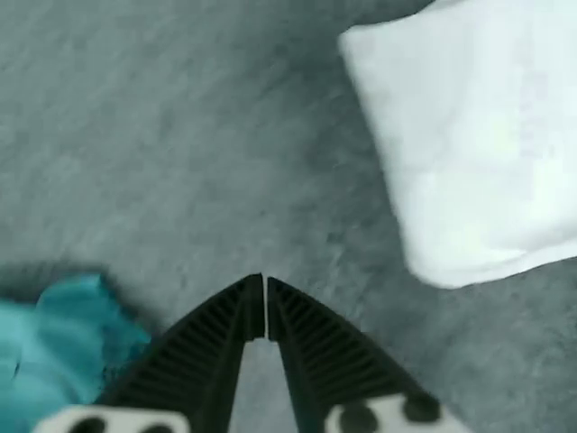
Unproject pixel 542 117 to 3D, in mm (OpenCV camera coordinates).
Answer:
(148, -58, 237)

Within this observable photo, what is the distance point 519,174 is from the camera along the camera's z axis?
0.242m

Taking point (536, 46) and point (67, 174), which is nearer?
point (536, 46)

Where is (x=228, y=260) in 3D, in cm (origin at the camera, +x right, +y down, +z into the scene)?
(-3.7, 2.7, 25.9)

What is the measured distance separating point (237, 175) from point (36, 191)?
131 millimetres

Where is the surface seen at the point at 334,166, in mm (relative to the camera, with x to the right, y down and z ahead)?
(29, -31, 249)

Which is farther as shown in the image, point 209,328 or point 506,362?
point 506,362

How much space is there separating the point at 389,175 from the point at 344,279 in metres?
0.070

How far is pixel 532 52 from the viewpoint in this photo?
23.4 cm

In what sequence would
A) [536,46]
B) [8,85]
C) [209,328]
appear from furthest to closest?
[8,85]
[536,46]
[209,328]

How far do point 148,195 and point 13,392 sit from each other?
0.125m

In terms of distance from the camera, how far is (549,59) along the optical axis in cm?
23.4

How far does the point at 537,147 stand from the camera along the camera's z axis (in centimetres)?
23.9

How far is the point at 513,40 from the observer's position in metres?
0.234

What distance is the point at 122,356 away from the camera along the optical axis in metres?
0.237

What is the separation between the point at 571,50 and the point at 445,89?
0.241 feet

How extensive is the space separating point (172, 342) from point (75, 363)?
14.7 centimetres

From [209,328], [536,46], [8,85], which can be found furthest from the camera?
[8,85]

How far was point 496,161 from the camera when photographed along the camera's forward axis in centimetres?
24.2

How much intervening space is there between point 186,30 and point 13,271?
19.2 centimetres

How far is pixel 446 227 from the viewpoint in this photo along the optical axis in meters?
0.248

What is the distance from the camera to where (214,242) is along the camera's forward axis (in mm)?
259
